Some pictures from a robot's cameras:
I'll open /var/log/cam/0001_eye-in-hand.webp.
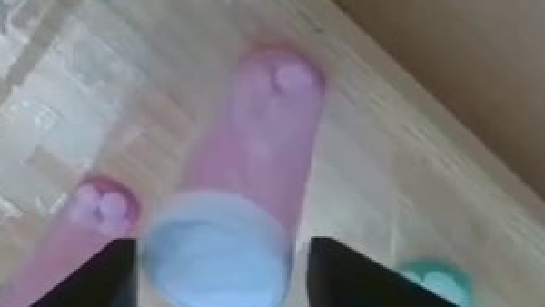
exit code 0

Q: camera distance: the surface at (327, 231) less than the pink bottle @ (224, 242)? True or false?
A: False
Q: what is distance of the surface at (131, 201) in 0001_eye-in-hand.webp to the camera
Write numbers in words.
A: Eighteen centimetres
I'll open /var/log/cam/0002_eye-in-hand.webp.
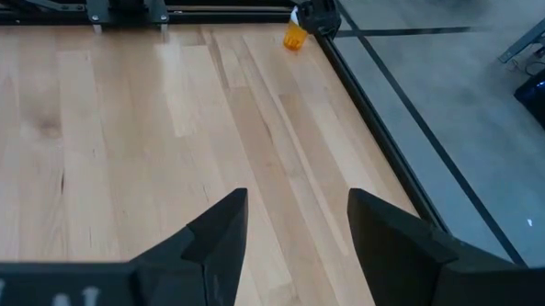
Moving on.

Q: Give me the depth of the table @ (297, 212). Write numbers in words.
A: Forty-three centimetres
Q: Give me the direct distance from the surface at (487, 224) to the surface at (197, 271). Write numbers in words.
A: One hundred ninety-eight centimetres
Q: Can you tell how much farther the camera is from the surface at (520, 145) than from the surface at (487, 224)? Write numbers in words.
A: Forty-four centimetres
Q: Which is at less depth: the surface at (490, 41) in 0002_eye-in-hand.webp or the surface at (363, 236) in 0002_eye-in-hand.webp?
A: The surface at (363, 236) in 0002_eye-in-hand.webp
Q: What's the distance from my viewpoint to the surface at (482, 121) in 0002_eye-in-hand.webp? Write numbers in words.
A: Two hundred seven centimetres
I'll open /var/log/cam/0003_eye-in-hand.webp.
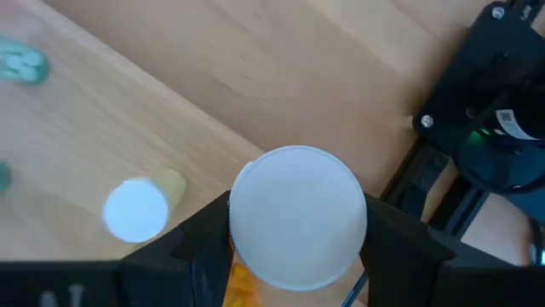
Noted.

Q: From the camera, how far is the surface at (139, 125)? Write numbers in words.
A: Eighteen centimetres
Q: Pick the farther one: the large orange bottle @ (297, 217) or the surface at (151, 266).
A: The large orange bottle @ (297, 217)
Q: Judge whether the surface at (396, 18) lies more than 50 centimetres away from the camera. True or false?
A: False
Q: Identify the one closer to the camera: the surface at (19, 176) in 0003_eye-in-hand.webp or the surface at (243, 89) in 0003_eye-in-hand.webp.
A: The surface at (19, 176) in 0003_eye-in-hand.webp
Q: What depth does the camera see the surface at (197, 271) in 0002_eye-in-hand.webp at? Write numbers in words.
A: Six centimetres
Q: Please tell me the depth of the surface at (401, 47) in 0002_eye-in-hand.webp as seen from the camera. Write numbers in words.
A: Two hundred thirty centimetres
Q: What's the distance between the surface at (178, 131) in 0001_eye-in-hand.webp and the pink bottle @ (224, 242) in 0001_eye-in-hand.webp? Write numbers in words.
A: Seven centimetres
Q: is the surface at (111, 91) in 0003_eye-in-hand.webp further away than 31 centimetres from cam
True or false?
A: False
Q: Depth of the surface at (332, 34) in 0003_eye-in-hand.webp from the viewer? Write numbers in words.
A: Twenty-three centimetres
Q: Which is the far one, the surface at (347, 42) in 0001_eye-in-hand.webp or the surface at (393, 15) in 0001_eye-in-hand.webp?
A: The surface at (393, 15) in 0001_eye-in-hand.webp
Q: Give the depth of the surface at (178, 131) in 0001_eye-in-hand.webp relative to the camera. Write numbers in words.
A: Sixteen centimetres
